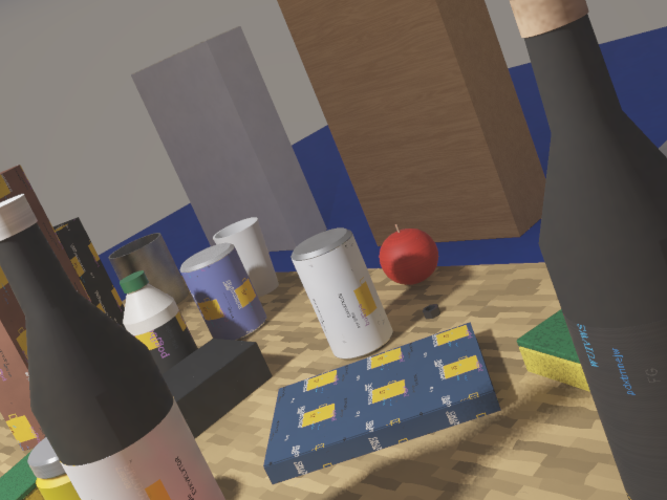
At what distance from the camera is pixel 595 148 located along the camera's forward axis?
14.00 inches

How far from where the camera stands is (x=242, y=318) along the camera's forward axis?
98.3 cm

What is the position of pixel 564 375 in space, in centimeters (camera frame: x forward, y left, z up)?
(61.7, -17.5, -9.6)

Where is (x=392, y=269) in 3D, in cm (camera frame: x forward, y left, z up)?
(91.5, -6.7, -2.3)

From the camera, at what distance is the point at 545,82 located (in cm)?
35.8

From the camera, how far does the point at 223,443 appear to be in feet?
2.469

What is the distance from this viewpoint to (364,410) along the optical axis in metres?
0.669

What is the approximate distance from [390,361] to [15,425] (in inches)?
18.61

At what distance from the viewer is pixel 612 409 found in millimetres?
395

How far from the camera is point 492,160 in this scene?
2611 millimetres

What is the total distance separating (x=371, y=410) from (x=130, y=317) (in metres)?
0.341

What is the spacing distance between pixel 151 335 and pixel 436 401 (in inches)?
14.69

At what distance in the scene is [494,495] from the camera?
535 mm

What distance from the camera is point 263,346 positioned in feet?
3.094

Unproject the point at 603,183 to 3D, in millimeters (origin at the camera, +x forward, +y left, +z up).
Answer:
(354, -118, 29)

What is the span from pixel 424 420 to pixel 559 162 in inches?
12.43
